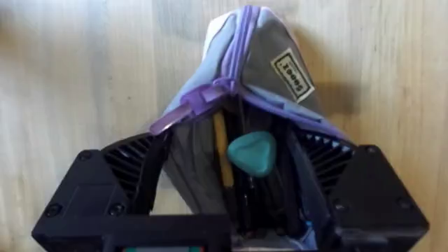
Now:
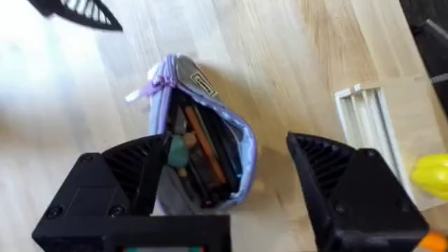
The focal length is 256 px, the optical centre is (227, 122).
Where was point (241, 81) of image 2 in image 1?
[351, 74]
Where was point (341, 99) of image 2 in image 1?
out of view
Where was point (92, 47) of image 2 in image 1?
out of view
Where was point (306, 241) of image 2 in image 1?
out of view
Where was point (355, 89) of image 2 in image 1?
out of view
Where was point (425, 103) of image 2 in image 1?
out of view
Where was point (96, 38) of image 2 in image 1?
out of view
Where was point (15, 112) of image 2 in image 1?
[26, 33]
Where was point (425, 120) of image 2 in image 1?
out of view
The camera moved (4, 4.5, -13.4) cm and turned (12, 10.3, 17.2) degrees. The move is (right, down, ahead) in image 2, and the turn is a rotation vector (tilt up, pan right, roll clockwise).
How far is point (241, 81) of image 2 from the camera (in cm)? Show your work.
In image 1: (351, 74)
Lens distortion: small
Without the rotation = (351, 74) rotated by (-12, -10.3, -17.2) degrees = (286, 104)
Parallax in x = 286 - 241 = 45 px
Pixels from centre = 286 - 227 = 59 px
Depth = (focal length · move right - pixels from centre · move ahead) / parallax = (256 · 4 - 59 · (-13.4)) / 45 = (1024 - (-790.6)) / 45 = 1814.6 / 45 = 40.3 cm
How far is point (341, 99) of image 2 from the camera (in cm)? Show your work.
In image 1: out of view, so can't triangulate
Estimated depth ≈ 40.2 cm
